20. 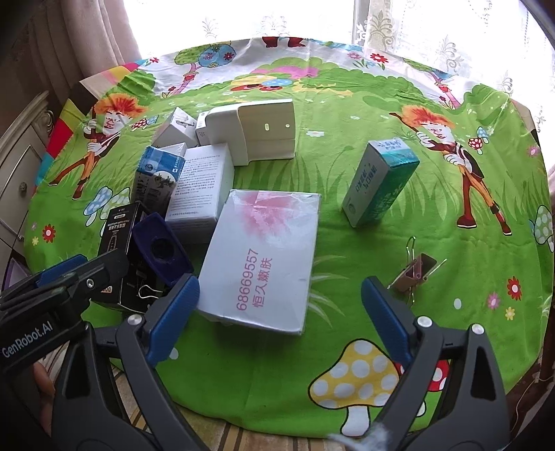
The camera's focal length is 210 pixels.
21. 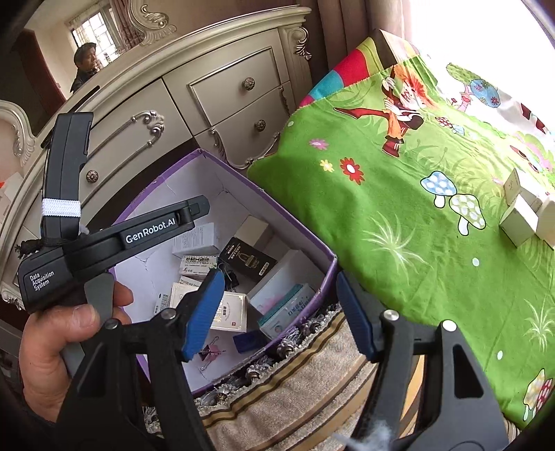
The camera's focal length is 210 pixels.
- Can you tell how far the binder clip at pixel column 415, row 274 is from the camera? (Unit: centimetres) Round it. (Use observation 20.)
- Around 12 cm.
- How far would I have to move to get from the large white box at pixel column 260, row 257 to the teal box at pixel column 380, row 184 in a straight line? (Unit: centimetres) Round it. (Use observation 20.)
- roughly 8 cm
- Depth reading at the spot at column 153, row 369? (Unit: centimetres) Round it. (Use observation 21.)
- That's 4 cm.
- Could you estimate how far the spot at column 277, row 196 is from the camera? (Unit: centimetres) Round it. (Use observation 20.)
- The depth is 15 cm.
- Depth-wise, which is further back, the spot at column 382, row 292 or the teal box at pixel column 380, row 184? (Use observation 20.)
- The teal box at pixel column 380, row 184, by depth.
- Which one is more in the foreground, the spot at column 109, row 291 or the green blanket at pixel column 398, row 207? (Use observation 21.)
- The spot at column 109, row 291, it seems.
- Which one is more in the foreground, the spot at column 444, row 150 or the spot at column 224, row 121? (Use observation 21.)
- It's the spot at column 444, row 150.
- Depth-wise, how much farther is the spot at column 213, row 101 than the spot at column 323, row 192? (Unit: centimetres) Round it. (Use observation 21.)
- That's about 15 cm.
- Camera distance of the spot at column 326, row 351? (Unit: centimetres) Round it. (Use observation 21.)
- I'd say 13 cm.
